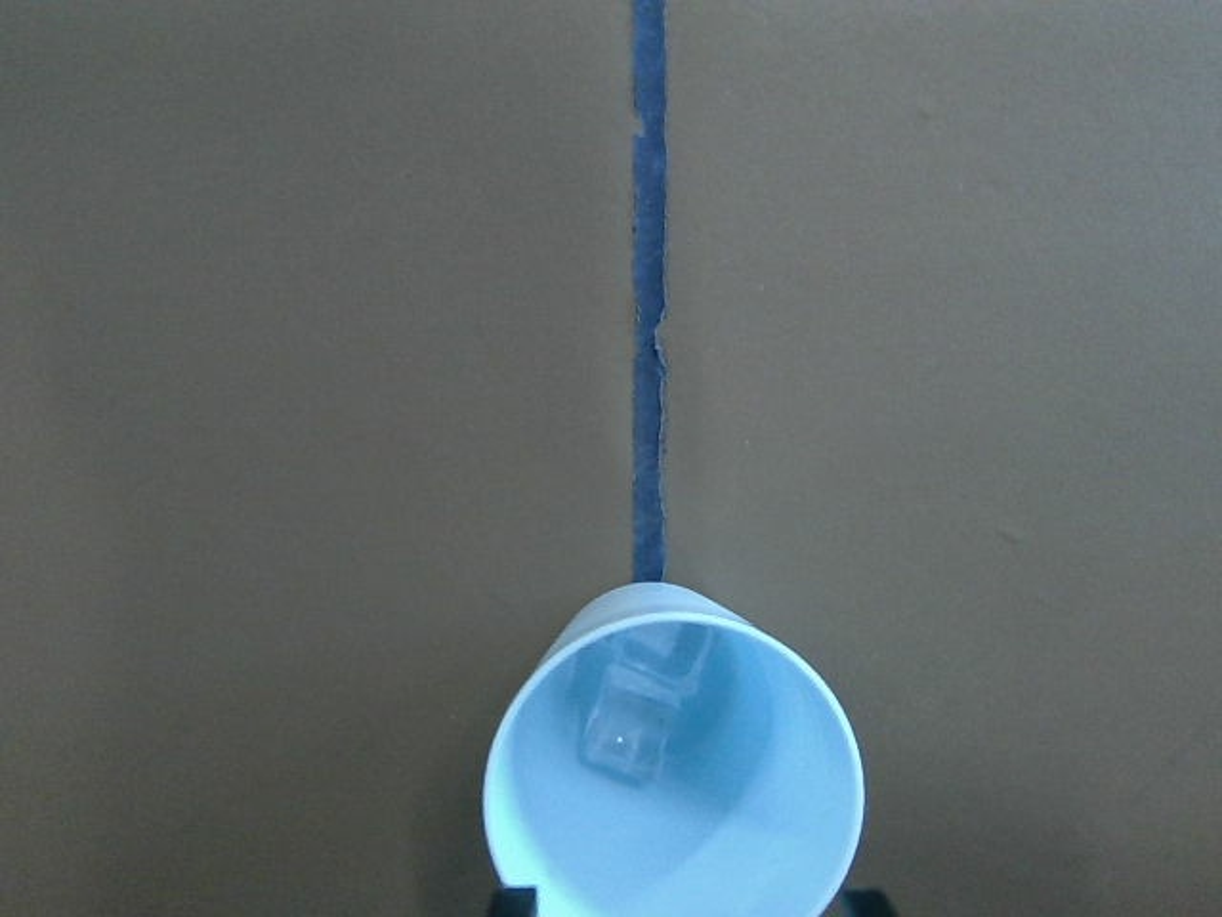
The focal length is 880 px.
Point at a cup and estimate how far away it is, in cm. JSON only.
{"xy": [673, 774], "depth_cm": 25.1}
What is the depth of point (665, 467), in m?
0.257
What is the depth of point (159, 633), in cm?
25.8
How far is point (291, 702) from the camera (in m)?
0.260
